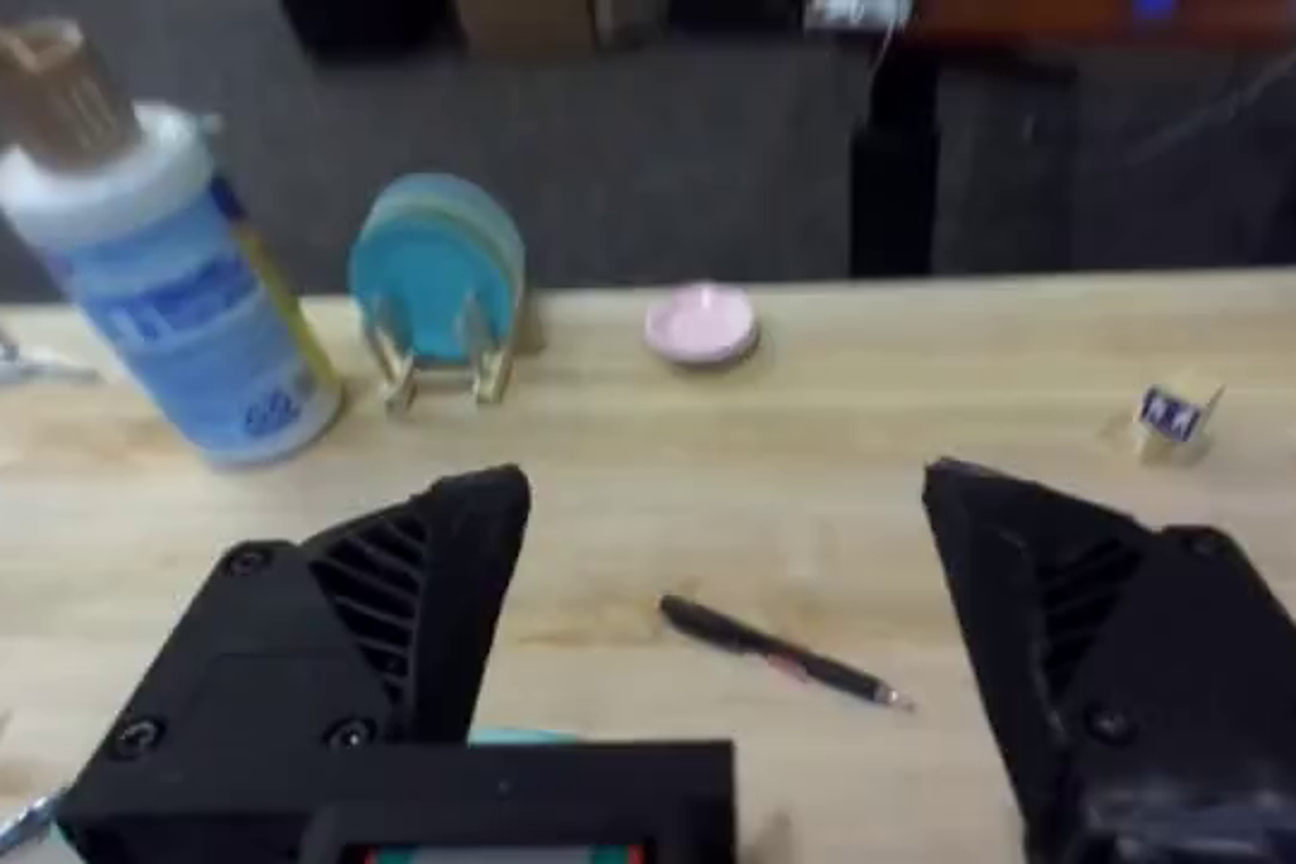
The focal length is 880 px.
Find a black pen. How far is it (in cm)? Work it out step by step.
Pixel: (697, 622)
Edge pixels: (661, 606), (912, 710)
Apparent size = √((912 − 661)² + (710 − 606)²) = 272 px
Physical size ≈ 14.3 cm
Depth = focal length × physical size ÷ apparent size = 880 × 14.3 ÷ 272 = 46.3 cm
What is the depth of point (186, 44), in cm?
347.2
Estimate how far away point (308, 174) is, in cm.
267.1
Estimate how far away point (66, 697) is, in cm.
49.4
